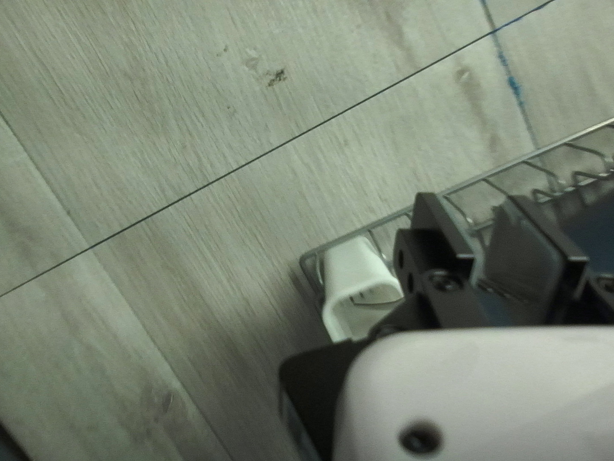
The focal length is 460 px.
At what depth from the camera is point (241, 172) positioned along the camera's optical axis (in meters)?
0.309

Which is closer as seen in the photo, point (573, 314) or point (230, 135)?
point (573, 314)

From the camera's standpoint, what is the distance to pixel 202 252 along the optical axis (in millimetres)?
325

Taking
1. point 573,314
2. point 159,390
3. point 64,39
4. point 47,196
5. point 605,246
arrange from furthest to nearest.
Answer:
point 159,390
point 47,196
point 64,39
point 605,246
point 573,314

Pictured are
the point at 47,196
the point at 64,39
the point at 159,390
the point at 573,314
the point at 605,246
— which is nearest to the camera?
the point at 573,314

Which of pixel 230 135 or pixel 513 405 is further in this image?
pixel 230 135

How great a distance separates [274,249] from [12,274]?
7.67 inches

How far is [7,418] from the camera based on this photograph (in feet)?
1.192

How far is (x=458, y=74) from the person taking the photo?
0.960ft

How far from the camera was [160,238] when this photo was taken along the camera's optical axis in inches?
12.66

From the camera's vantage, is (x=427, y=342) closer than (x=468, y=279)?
Yes

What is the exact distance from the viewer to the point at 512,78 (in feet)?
0.963

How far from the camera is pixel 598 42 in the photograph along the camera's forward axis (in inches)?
11.33

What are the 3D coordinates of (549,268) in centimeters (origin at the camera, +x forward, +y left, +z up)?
(12.5, -6.4, -1.0)

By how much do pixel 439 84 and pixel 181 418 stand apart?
31.1 centimetres

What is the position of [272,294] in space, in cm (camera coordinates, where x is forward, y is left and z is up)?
(33.3, 2.5, -4.7)

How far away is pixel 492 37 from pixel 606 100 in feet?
0.275

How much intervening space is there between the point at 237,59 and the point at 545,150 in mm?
207

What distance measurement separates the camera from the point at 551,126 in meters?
0.301

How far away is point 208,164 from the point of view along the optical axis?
30.8cm

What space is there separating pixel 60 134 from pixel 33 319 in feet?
0.468

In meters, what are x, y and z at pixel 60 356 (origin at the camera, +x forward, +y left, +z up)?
(0.348, 0.191, -0.097)

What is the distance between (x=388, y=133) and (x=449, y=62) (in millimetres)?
56
